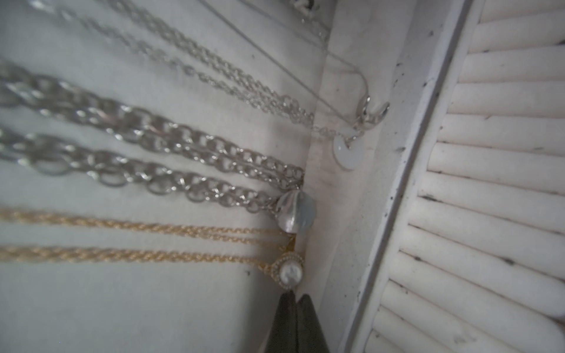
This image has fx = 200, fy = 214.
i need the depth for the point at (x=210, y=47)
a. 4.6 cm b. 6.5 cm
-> b.
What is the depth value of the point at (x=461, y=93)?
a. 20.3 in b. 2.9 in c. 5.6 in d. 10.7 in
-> c.
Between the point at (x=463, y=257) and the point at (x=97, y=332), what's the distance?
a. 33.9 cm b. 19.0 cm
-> b.
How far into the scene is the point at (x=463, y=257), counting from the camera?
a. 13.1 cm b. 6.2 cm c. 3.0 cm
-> a.
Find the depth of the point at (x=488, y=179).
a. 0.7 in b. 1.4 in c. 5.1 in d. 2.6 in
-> c.
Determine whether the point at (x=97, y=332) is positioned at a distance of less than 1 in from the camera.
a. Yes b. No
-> b.
